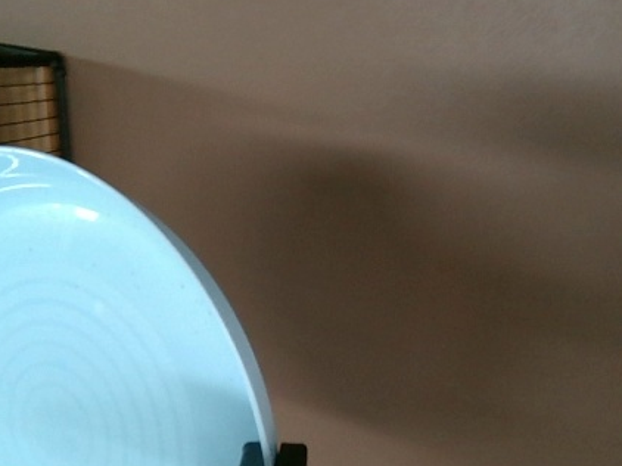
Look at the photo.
Operator: What's the z-distance of the spot at pixel [271, 24] from the camera, in cm?
Robot: 35.9 centimeters.
Operator: what depth is the spot at pixel [255, 245] at
(Unit: cm)
Robot: 41.1 centimeters.
Operator: Camera-to-spot at pixel [376, 336] range, in cm?
Robot: 38.9 centimeters.
